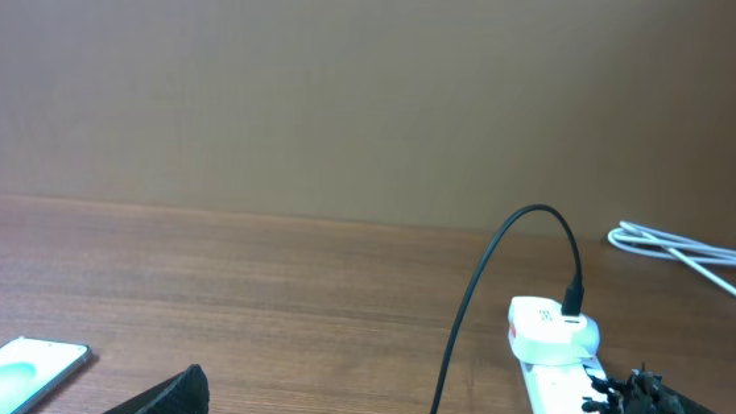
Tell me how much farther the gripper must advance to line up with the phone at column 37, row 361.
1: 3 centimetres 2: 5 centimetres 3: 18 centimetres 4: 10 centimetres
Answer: 3
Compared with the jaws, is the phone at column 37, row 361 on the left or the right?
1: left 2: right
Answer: 1
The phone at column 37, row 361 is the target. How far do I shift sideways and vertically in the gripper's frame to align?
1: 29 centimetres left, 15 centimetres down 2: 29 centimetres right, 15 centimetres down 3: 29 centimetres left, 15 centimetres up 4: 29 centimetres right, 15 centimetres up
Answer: 1
